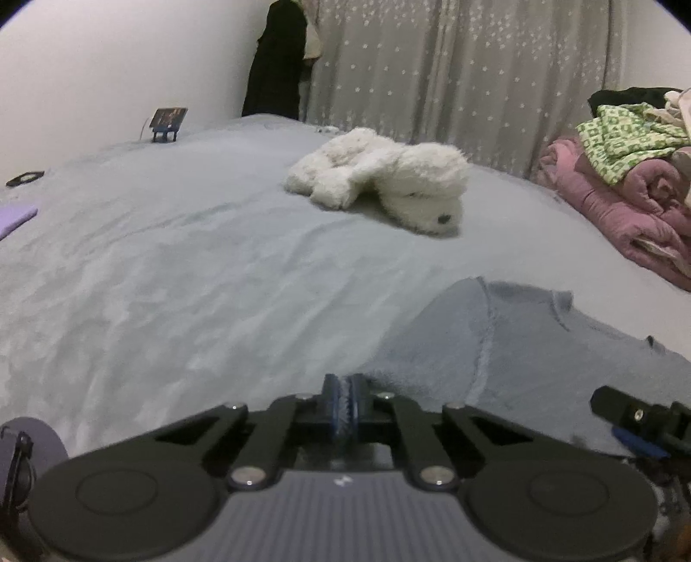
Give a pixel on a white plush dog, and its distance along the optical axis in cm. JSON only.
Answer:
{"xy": [380, 177], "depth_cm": 37.2}

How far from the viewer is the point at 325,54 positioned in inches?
67.69

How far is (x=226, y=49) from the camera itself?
1.401 meters

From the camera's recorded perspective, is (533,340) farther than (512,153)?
No

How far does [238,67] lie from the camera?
1.567 metres

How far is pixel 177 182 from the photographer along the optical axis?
43.7 cm

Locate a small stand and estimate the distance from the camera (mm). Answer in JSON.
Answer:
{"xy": [166, 121], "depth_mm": 753}

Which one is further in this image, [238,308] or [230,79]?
[230,79]

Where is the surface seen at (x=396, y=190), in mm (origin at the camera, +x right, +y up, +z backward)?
(65, 138, -376)

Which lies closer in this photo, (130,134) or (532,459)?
(532,459)

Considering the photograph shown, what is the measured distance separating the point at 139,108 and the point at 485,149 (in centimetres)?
204.0

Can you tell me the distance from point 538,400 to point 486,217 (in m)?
0.403

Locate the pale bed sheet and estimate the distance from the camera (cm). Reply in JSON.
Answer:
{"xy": [172, 281], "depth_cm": 22.6}

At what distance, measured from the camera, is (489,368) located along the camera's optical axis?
7.72 inches

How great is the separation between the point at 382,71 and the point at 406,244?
1.988 metres

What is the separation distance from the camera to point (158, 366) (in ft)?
0.521

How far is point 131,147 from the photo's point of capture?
707 mm

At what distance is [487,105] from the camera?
1.635 m

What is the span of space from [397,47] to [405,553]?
7.572 feet

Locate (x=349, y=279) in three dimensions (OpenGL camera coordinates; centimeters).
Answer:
(0.5, 1.9, -26.2)
